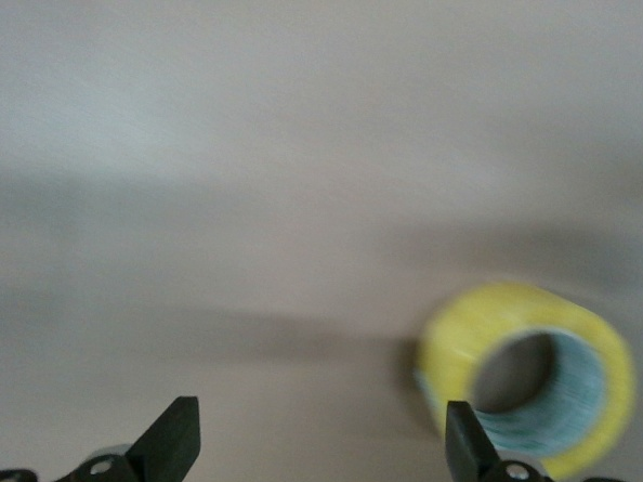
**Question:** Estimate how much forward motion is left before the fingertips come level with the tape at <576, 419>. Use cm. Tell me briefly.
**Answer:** Around 7.9 centimetres forward.

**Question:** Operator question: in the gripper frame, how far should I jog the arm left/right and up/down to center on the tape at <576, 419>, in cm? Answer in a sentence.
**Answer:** Move the gripper 14.4 centimetres to the right and 3.6 centimetres down.

